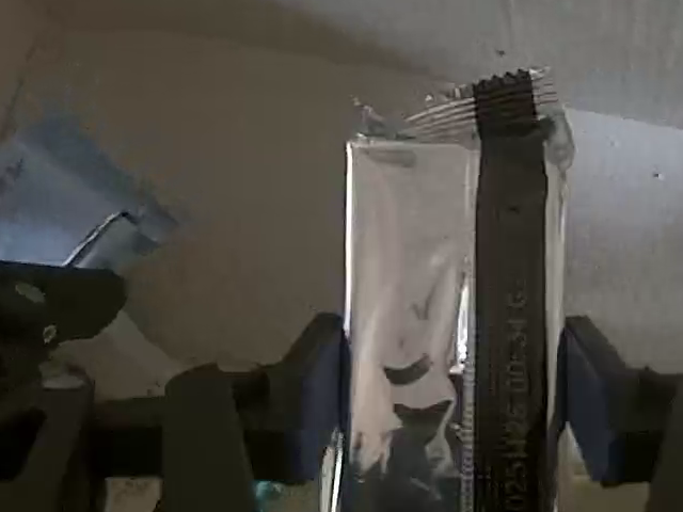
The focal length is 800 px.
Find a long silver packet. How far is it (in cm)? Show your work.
Pixel: (457, 195)
Edge pixels: (345, 308), (562, 318)
Size in the image = √((562 - 345)² + (318 - 308)²) = 217 px
Actual size ≈ 3.7 cm
Distance = focal length × actual size / size in the image = 800 × 3.7 / 217 = 13.6 cm
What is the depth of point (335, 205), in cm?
23.0
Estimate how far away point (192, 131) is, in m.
0.245
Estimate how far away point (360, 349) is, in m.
0.132
